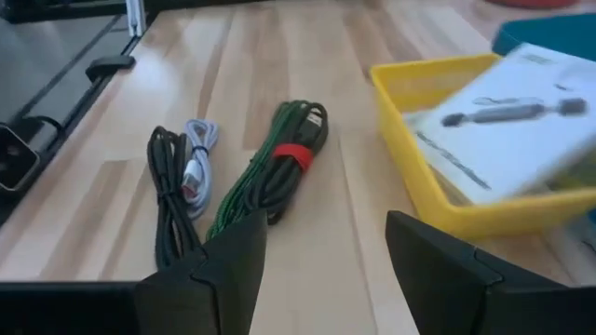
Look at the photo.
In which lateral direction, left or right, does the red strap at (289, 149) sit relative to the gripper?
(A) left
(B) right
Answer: A
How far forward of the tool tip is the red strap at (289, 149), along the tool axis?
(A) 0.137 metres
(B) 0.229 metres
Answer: A
